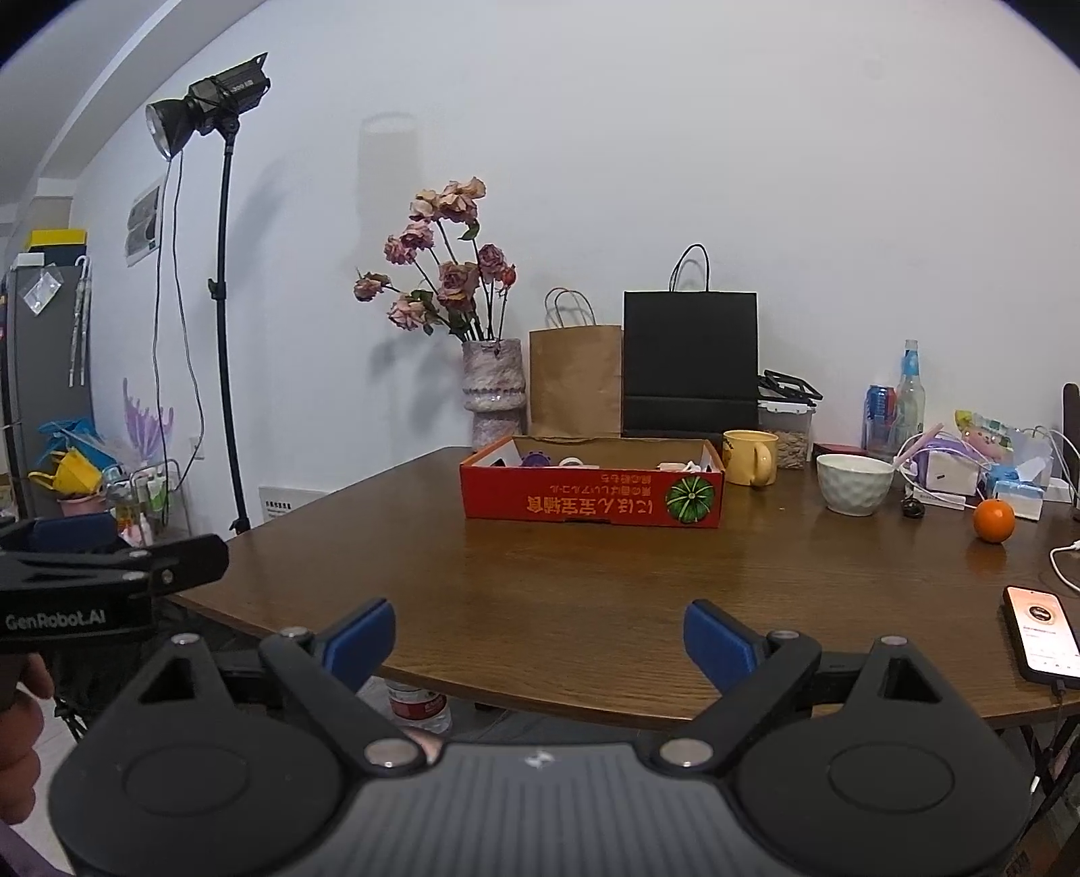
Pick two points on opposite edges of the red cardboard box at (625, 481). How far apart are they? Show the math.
Real size ≈ 32.5 cm
Opposite edges: (460, 476), (723, 484)
Size in pixels = √((723 − 460)² + (484 − 476)²) = 263 px
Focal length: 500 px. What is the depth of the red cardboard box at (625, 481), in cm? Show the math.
Distance = focal length × real size ÷ size in pixels = 500 × 32.5 ÷ 263 = 61.8 cm
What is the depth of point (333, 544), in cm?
56.9
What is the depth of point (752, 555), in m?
0.502
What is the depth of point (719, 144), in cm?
82.4
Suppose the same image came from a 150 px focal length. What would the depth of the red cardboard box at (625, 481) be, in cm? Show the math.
Distance = focal length × real size ÷ size in pixels = 150 × 32.5 ÷ 263 = 18.5 cm
